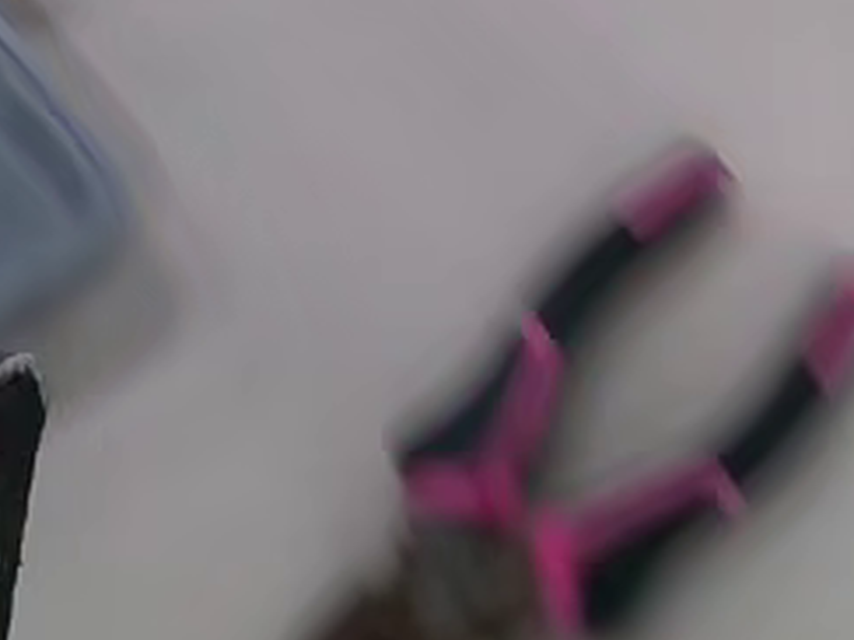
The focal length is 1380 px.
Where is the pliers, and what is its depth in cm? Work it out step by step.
Position in the image: (502, 571)
Opposite edges: (425, 428), (635, 613)
Size in the image = √((635 - 425)² + (613 - 428)²) = 280 px
True size ≈ 4.6 cm
Distance from the camera = focal length × true size / size in the image = 1380 × 4.6 / 280 = 22.7 cm
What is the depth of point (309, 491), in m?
0.23
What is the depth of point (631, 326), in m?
0.26
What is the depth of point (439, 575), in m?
0.22
